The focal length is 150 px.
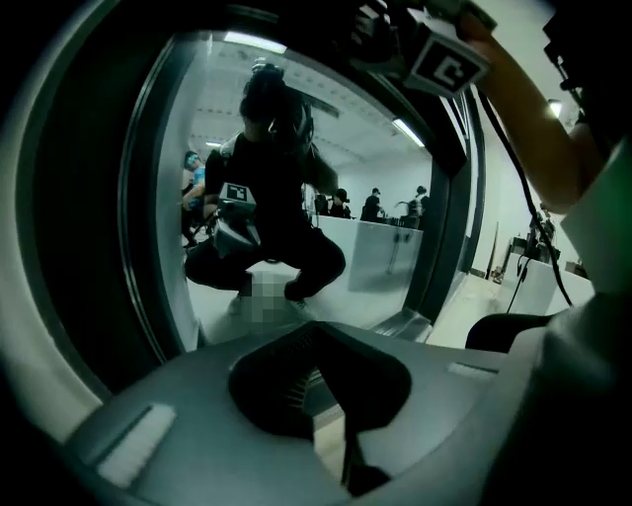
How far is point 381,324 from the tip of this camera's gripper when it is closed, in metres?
0.600

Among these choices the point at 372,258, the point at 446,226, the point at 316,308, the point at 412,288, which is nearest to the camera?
the point at 446,226

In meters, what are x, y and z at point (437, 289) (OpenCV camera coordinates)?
(0.581, 0.180, 0.583)

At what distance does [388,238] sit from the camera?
131.0 cm

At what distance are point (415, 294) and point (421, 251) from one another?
0.225 meters

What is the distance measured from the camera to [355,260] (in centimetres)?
116.7

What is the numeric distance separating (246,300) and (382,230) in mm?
1202

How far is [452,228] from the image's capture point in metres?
0.516

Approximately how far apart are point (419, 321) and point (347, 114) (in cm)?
365.8

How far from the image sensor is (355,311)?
96.7 cm

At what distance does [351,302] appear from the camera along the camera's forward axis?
1.071m

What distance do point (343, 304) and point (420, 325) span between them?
1.803 feet

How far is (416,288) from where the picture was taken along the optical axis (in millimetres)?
675

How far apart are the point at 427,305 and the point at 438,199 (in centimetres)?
52.0

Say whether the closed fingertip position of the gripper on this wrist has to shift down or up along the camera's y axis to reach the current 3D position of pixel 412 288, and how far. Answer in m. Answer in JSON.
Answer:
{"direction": "down", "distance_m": 0.140}

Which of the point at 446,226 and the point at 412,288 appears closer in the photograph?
the point at 446,226

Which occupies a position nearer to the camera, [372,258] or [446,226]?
[446,226]

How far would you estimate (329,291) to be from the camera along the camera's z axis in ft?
3.966

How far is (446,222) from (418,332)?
0.501 m

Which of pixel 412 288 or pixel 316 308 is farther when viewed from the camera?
pixel 316 308

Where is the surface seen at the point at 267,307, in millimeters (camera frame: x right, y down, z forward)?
(-301, 352, 870)

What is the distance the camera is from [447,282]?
1.788ft

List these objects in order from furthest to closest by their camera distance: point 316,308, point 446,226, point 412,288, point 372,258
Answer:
1. point 372,258
2. point 316,308
3. point 412,288
4. point 446,226

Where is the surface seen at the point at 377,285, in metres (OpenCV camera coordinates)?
(0.619, 0.338, 1.407)

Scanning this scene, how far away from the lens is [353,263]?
1164 millimetres

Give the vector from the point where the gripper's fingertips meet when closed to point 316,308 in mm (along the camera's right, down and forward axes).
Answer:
(-3, 330, 844)
